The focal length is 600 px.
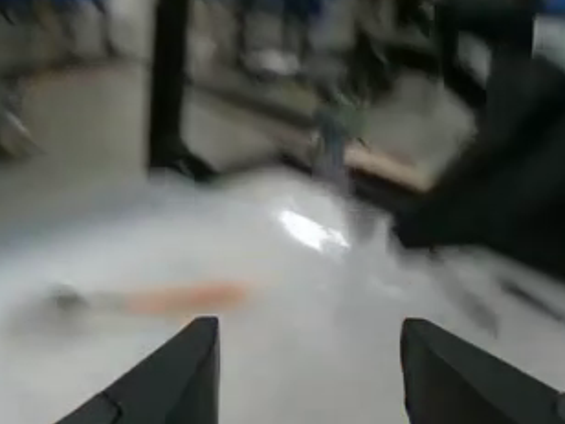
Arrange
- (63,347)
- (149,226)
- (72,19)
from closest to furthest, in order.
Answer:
(63,347)
(149,226)
(72,19)

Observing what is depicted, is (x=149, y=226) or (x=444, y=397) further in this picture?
(x=149, y=226)

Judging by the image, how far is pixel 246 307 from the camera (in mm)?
502

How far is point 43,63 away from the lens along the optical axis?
4.412 m

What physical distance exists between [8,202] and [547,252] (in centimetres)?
260.2

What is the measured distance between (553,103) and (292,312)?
1.059 feet

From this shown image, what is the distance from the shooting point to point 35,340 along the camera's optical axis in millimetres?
422

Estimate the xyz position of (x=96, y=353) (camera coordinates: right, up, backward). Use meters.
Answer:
(-0.135, -0.102, -0.421)

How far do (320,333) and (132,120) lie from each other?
3448 millimetres

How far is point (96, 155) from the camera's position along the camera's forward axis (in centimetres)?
313.5

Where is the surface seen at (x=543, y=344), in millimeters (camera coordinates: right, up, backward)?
(227, -116, -521)

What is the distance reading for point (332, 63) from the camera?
5.100 m

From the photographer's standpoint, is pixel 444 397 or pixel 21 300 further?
pixel 21 300

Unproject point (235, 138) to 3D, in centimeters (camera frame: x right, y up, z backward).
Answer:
(-29.0, 44.3, -364.8)

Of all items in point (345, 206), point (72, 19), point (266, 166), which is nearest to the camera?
point (345, 206)

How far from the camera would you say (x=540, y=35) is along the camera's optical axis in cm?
24.7

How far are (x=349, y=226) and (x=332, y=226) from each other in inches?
0.81

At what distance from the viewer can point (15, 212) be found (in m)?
2.436

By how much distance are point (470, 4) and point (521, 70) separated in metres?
0.047

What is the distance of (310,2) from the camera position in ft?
16.283

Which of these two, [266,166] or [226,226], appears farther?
[266,166]

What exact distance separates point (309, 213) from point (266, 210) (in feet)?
0.164

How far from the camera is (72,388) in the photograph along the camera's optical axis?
0.385 metres
